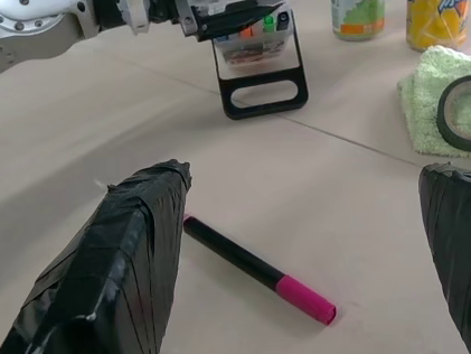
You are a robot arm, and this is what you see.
please estimate depth for the pen holder near (256, 56)
(in centimetres) Answer in JSON. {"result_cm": 40.3}
Does the pen holder near (256, 56) measure less than 4 centimeters from side to side? Answer in JSON. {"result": false}
